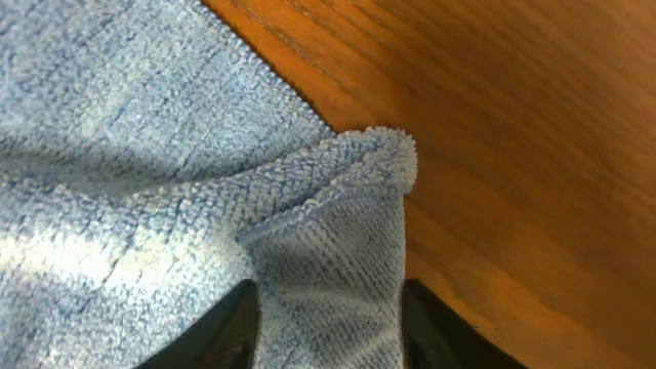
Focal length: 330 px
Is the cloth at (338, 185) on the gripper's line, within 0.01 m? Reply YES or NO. NO
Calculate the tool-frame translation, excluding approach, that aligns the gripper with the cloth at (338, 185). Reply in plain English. Aligning the claw with the cloth at (338, 185) in the gripper frame takes 0.004 m right and 0.028 m up.
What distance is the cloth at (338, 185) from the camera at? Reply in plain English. From where the picture was taken, the cloth at (338, 185) is about 0.102 m away.
